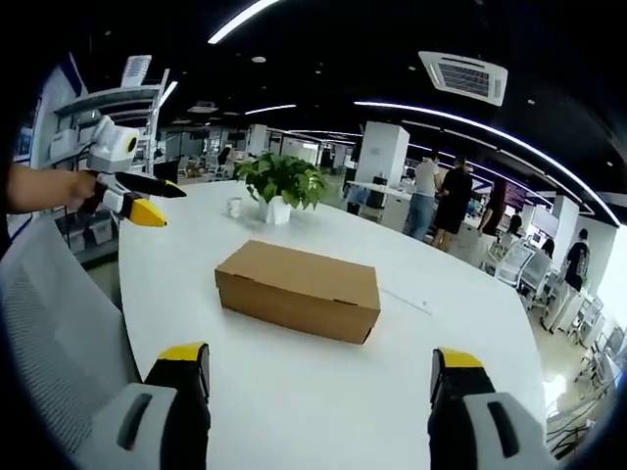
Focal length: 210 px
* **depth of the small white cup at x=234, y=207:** 846 millimeters
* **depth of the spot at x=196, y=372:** 69 millimeters
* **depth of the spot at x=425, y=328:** 417 millimeters
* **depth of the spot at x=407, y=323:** 427 millimeters
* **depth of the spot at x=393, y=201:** 3103 millimeters
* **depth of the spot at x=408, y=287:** 573 millimeters
